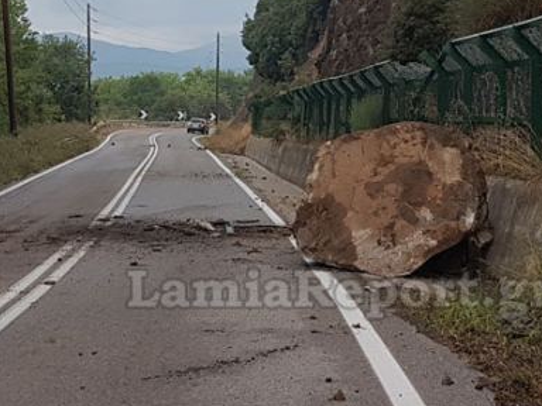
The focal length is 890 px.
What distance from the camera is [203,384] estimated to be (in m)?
5.62

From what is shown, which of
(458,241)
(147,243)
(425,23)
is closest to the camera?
(458,241)

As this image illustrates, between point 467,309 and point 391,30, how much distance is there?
16869 millimetres

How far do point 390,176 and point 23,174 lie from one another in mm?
19268

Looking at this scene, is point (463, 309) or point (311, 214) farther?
point (311, 214)

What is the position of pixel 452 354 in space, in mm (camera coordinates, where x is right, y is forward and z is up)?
(1259, 6132, -1055)

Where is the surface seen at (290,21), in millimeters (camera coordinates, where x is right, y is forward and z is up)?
(1315, 61364, 12409)

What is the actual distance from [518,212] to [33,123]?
53151 millimetres

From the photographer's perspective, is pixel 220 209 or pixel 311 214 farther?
pixel 220 209

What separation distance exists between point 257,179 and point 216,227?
36.2 feet

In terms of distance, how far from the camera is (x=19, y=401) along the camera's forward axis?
5.33 m

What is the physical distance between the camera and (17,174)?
26.3m

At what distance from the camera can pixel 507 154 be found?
392 inches

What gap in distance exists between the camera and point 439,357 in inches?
239

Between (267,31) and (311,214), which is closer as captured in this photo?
(311,214)

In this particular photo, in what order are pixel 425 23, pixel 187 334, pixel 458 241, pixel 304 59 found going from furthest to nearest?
pixel 304 59
pixel 425 23
pixel 458 241
pixel 187 334

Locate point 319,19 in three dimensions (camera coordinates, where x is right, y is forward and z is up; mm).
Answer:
(3024, 55463, 11418)

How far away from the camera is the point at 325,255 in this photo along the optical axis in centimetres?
977

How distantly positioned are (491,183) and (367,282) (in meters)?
2.00

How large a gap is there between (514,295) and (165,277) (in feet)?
12.3

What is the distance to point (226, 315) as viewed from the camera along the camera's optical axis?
768 cm

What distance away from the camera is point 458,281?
29.4 feet

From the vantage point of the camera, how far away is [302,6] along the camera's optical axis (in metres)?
59.0
